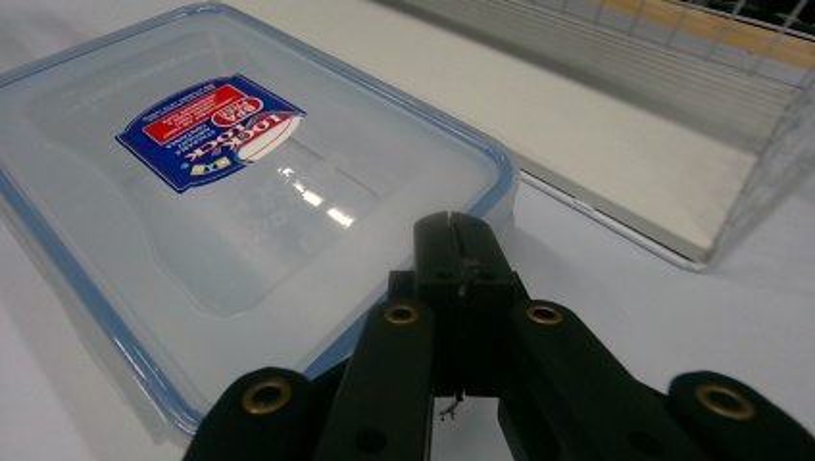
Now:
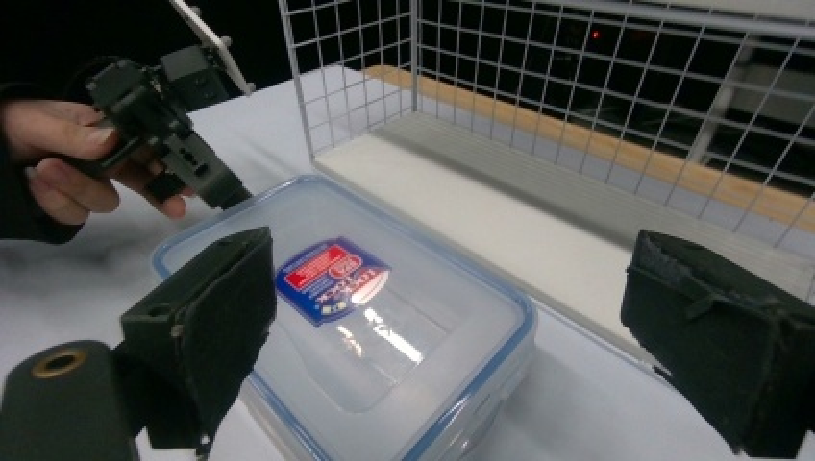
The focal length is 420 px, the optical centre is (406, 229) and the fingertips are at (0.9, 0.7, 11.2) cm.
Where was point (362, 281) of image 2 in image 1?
[259, 130]
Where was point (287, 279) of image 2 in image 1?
[146, 130]
